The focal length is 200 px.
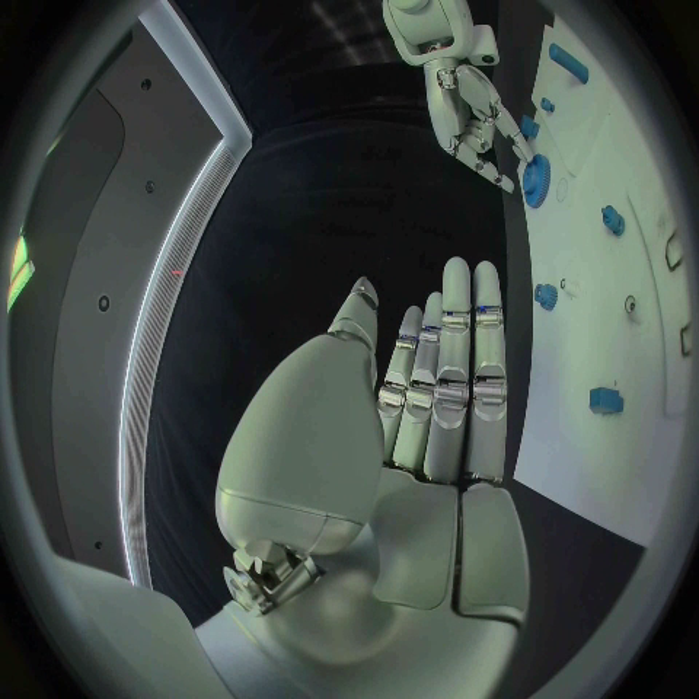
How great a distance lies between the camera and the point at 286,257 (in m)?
0.743

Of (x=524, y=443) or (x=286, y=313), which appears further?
(x=286, y=313)

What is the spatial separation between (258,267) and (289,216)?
234mm

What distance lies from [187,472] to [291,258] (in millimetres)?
936

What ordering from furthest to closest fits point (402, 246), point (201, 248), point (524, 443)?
point (201, 248) > point (402, 246) > point (524, 443)

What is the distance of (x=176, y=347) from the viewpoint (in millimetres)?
870

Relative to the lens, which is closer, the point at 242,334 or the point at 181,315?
the point at 242,334

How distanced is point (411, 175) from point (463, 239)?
322 millimetres

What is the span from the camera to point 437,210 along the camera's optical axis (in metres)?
0.595

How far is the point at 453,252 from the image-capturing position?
551 millimetres

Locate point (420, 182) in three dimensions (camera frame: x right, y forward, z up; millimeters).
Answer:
(259, 640, 522)

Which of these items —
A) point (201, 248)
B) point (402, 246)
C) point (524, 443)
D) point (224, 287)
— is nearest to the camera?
point (524, 443)

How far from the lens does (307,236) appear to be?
28.90 inches

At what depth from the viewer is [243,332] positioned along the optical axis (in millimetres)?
726

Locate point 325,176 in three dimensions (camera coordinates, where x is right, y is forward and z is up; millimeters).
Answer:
(-131, 793, 654)

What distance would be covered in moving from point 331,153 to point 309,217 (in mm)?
380

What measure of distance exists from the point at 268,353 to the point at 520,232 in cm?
73.8

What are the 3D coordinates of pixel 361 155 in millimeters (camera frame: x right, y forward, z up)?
(40, 764, 740)

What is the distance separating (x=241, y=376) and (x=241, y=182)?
1.130 meters

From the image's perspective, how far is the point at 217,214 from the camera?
1047 mm

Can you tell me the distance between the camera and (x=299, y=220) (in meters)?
0.771

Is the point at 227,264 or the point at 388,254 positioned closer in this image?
the point at 388,254

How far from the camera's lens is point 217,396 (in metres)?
0.703
